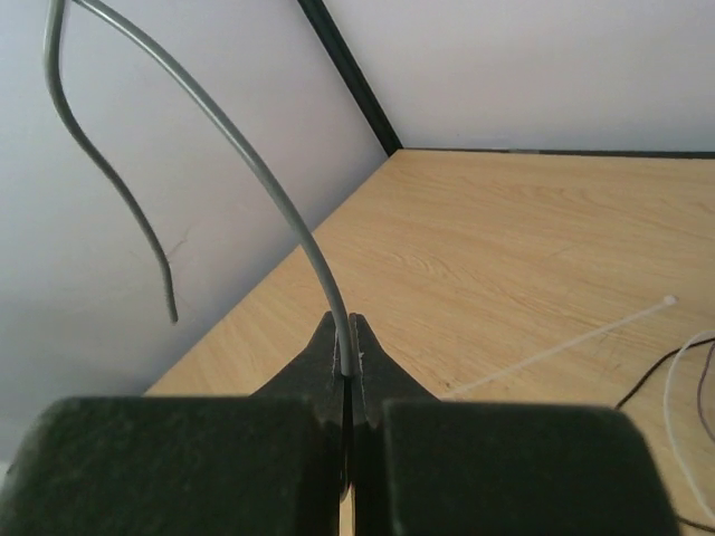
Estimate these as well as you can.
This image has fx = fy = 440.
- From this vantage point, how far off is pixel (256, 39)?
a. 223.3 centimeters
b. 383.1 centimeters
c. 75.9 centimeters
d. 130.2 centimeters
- c
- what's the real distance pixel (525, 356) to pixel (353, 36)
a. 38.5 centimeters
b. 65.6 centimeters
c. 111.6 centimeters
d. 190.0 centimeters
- b
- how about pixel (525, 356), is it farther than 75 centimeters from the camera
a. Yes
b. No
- b
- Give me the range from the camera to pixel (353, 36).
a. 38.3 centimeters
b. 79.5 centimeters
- b
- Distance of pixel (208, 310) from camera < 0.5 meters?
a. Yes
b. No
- b
